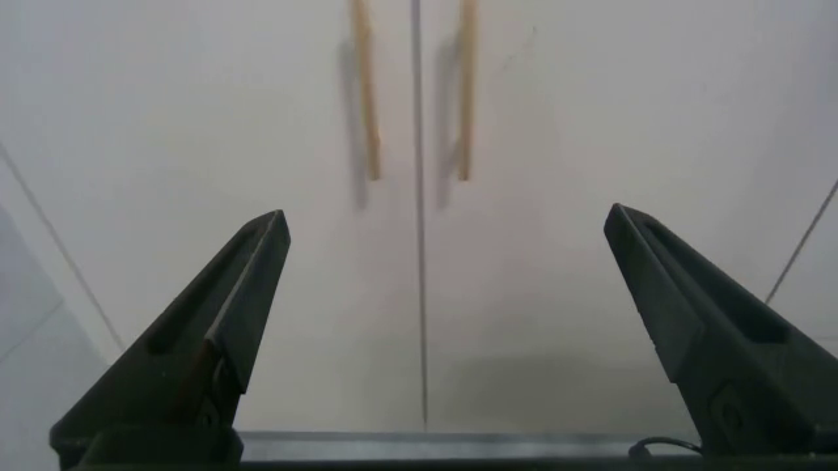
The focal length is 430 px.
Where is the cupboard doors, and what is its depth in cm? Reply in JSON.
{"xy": [236, 157], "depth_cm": 39.2}
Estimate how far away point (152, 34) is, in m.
0.33
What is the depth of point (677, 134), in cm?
38.2
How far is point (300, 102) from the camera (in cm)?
36.2
